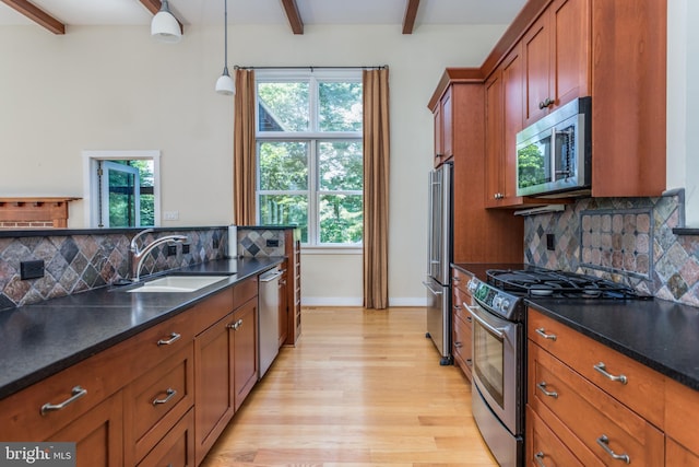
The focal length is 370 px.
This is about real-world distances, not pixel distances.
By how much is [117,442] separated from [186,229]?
1.90m

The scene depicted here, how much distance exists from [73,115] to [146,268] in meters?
4.45

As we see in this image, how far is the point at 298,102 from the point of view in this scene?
5.25 meters

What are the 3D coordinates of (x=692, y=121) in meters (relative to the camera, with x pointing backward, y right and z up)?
(-1.46, 1.35, 0.44)

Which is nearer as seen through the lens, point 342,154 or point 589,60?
point 589,60

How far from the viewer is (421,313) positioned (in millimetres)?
4785

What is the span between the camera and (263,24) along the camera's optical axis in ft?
16.7

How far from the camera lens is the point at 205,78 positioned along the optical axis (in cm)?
518

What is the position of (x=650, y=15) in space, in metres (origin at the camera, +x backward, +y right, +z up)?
(-1.61, 1.30, 0.94)

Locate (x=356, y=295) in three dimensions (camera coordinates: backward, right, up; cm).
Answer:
(-520, 10, -87)

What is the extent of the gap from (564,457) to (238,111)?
16.4 ft

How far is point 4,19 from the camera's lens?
5117 millimetres

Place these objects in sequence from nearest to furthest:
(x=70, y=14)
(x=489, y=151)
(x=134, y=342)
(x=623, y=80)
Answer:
(x=134, y=342)
(x=623, y=80)
(x=489, y=151)
(x=70, y=14)

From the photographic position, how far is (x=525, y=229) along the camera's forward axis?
3.03 metres

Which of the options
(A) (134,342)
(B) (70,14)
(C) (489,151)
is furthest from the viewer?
(B) (70,14)

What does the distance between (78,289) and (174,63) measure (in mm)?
4531

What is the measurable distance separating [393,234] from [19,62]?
19.0 feet

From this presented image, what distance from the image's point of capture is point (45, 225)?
5.19 meters

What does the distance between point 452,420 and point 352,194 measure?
352 cm

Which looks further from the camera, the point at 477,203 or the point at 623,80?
the point at 477,203

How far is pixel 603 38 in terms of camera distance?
63.8 inches

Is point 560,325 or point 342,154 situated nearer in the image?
point 560,325

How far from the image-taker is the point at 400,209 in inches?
202
